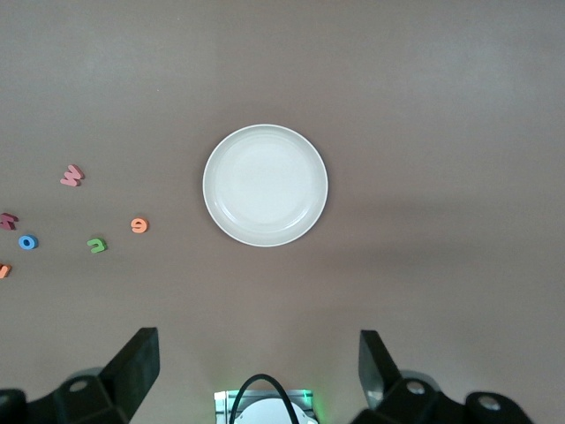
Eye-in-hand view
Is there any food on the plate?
No, the plate is empty.
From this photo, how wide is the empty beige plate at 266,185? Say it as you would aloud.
Twenty centimetres.
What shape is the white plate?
Round
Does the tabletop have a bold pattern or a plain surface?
The tabletop has a plain, mostly uniform grey-brown surface.
